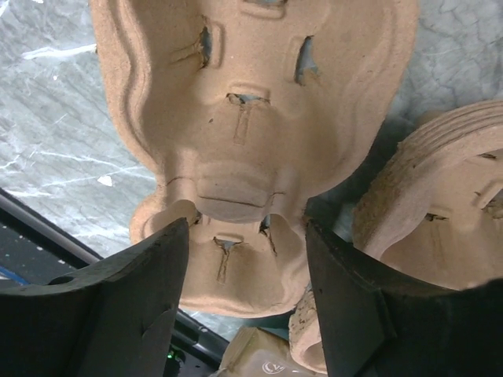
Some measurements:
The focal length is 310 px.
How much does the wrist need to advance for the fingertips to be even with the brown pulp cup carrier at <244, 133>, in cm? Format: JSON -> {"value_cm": 3.0}
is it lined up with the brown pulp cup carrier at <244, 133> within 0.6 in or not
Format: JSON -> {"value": false}
